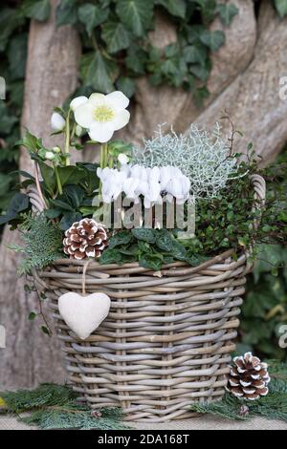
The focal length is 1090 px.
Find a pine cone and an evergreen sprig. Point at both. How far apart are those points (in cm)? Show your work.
Pine cone: at (248, 377), depth ≈ 147.9 cm
Evergreen sprig: at (38, 243), depth ≈ 142.3 cm
Gap across the image ≈ 33.3 cm
Depth gap = 147.9 - 142.3 = 5.6 cm
Straight-line distance = √(gap across the image² + depth gap²) = √(33.3² + 5.6²) = 33.8 cm
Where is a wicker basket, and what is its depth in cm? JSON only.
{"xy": [154, 332], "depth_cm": 138.9}
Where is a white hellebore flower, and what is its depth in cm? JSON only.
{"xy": [102, 115], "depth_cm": 143.4}
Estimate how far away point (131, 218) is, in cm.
139.4
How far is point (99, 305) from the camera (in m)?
1.352
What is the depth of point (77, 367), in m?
1.445
